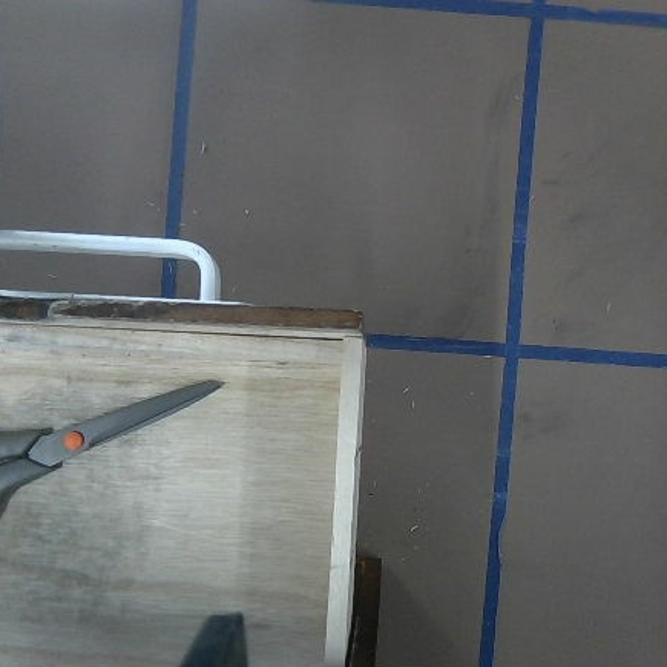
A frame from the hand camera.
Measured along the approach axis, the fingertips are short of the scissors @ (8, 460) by 209 millimeters.
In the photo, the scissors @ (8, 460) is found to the left of the gripper.
